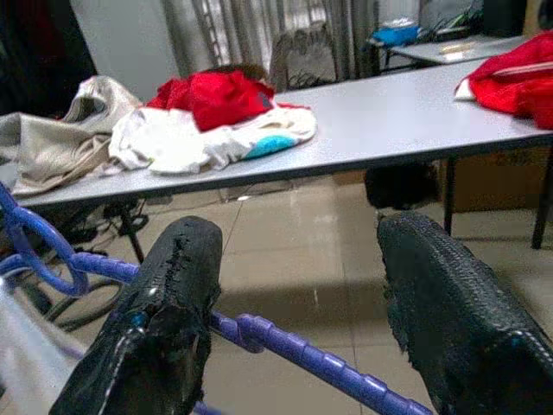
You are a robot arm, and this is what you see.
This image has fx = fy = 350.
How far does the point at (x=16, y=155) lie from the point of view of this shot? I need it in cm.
72.3 cm
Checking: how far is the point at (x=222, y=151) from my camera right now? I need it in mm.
603 mm
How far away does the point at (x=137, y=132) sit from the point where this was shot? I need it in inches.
28.5 in
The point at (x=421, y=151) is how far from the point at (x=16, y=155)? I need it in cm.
78.7 cm
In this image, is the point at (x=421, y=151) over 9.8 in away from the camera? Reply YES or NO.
YES
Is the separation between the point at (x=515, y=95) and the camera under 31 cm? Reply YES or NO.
NO
